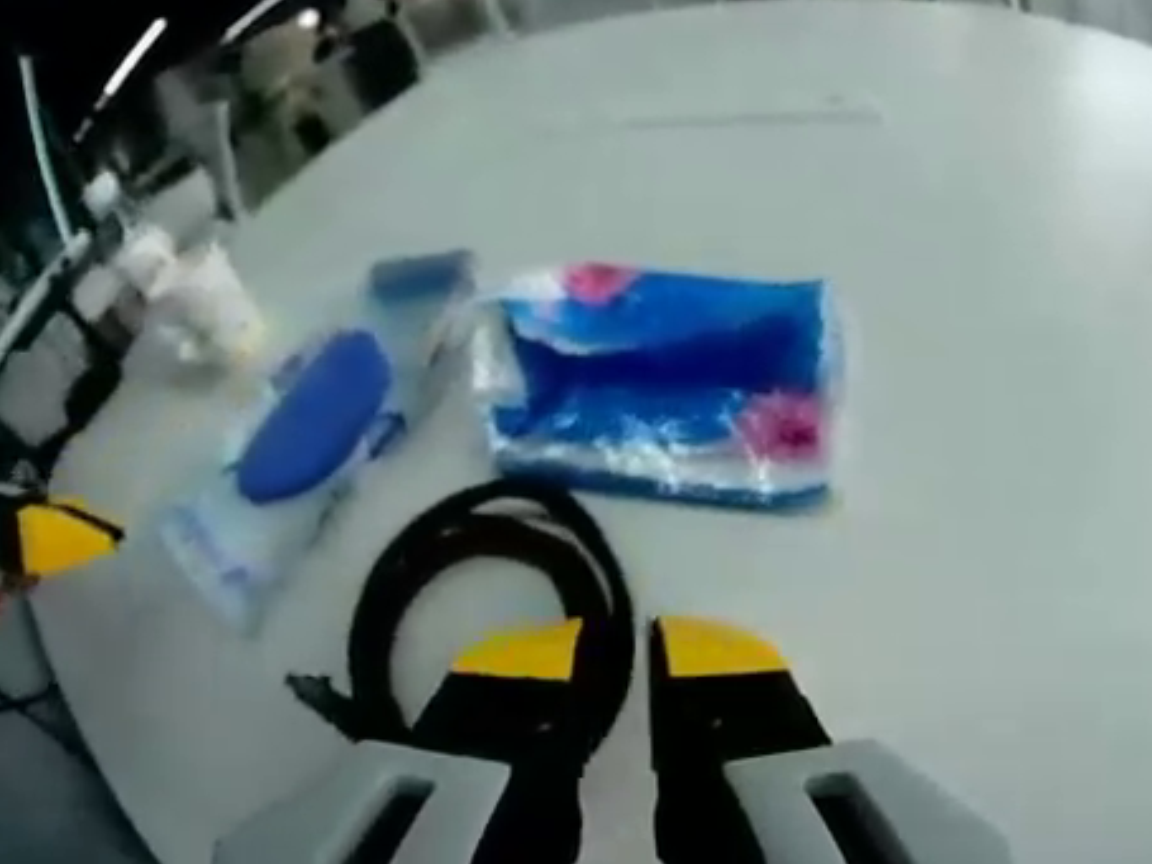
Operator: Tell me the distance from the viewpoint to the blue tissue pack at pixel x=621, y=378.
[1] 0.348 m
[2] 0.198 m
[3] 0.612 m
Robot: [2]
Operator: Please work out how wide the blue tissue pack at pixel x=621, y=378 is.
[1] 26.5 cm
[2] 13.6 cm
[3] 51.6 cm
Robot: [2]
